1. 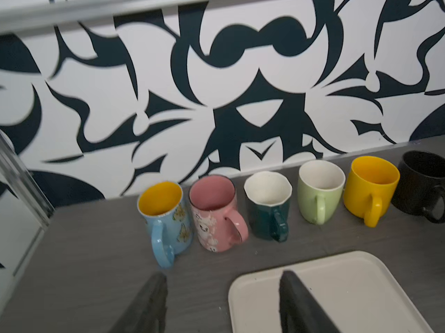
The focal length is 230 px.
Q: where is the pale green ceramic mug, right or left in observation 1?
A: right
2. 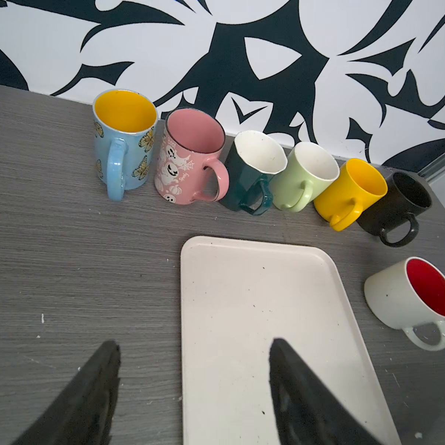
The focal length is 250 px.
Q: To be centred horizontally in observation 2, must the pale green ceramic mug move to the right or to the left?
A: left
